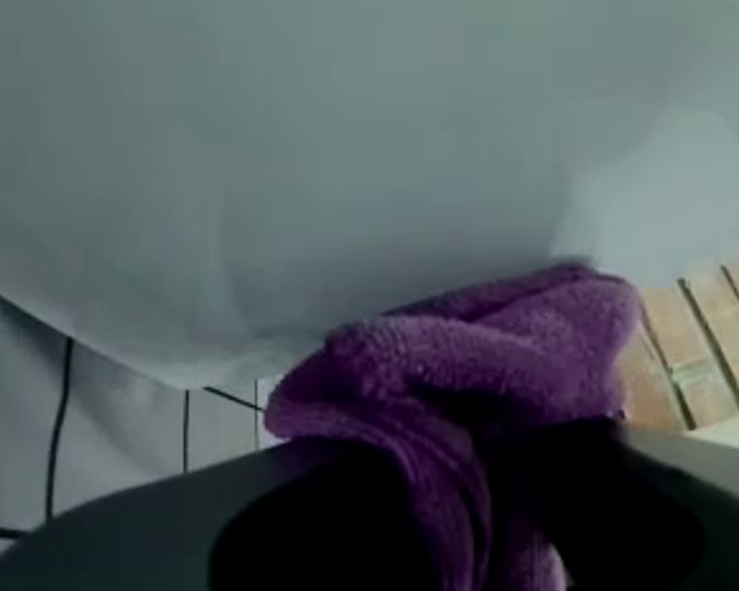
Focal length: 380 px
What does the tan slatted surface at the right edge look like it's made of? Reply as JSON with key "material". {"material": "wood"}
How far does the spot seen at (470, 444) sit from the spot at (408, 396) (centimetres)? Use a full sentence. The direct distance between the spot at (408, 396) and the spot seen at (470, 444) works out to 1.8 cm.
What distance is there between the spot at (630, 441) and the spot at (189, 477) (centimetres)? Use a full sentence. From the spot at (630, 441) to the spot at (189, 477) it is 8.4 cm.
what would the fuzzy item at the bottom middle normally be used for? wiping or drying things
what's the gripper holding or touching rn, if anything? a purple cloth
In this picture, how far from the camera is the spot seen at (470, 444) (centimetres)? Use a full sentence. The camera is separated from the spot seen at (470, 444) by 8.5 cm.
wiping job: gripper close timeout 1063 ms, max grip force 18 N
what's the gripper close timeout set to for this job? The gripper close timeout is set to 1063 ms.
